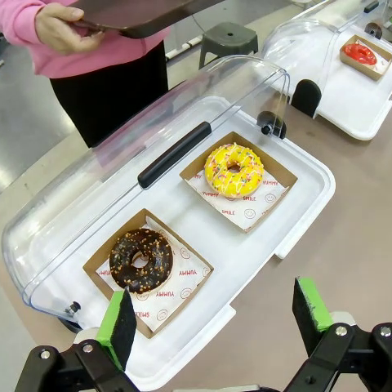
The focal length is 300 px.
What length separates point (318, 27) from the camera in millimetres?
420

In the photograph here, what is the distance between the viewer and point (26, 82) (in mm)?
2100

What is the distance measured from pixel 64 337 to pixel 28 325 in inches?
2.76

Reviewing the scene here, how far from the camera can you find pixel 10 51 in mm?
2420

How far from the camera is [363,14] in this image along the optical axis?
447 millimetres

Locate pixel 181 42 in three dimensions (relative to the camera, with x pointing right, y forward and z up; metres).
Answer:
(-0.124, 2.101, 1.197)

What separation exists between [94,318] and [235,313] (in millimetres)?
199

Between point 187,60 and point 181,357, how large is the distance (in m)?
2.042

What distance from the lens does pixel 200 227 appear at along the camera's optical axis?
45.0cm

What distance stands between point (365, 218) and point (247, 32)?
1.467 m

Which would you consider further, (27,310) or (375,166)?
(375,166)

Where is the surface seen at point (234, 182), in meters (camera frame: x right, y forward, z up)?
(0.059, 0.449, 0.021)

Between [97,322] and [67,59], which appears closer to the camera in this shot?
[97,322]

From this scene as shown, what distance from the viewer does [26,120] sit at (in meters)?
1.876

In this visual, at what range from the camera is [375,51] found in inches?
25.60

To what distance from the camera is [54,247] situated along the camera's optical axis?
0.262 meters

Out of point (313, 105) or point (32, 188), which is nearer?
point (313, 105)
